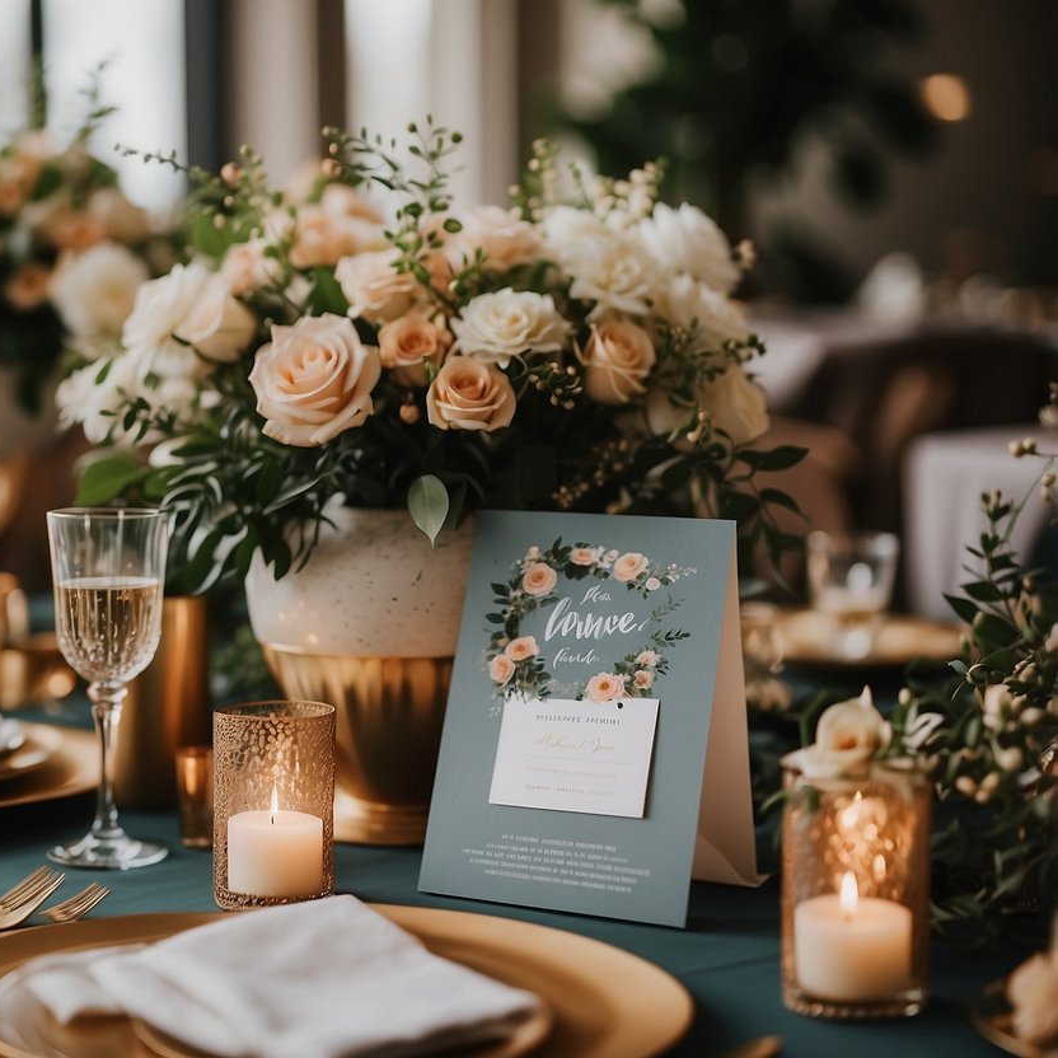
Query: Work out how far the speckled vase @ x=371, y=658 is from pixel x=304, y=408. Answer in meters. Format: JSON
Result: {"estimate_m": 0.16}
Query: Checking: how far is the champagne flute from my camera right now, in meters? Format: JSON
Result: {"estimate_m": 1.44}
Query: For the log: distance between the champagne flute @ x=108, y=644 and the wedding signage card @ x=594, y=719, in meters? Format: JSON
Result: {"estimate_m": 0.28}
